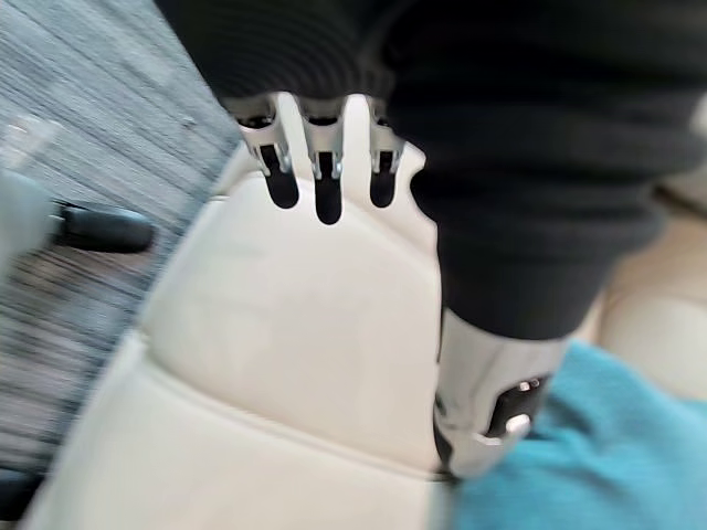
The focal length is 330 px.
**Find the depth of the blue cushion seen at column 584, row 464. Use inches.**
11 in

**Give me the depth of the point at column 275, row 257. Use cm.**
30 cm

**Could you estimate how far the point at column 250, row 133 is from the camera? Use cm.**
13 cm

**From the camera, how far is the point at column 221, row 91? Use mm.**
82 mm

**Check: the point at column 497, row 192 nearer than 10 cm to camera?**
Yes

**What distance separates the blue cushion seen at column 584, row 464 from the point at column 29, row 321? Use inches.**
28 in

